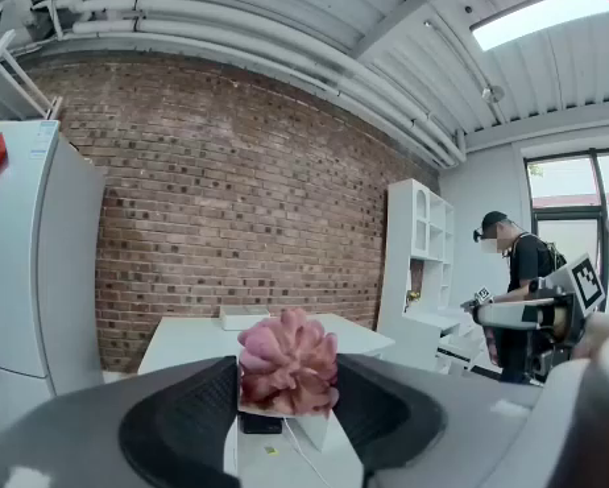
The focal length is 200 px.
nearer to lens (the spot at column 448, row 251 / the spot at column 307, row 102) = the spot at column 307, row 102
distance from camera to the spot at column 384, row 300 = 5.7 ft
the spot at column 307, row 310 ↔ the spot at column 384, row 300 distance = 2.5 ft
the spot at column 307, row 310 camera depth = 4.6 ft
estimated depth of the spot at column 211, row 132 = 3.7 ft
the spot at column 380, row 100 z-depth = 5.2 ft
